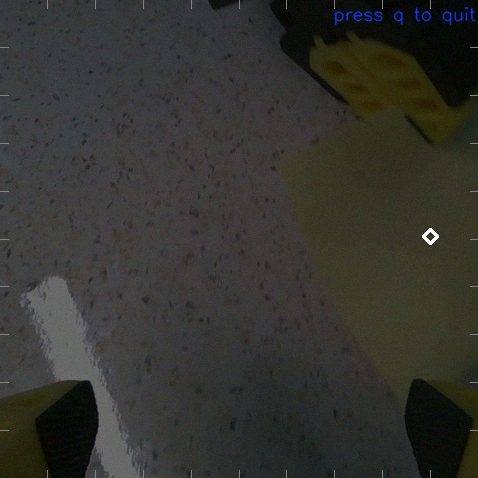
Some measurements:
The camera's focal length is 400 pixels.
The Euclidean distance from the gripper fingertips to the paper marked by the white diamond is 10.1 cm.
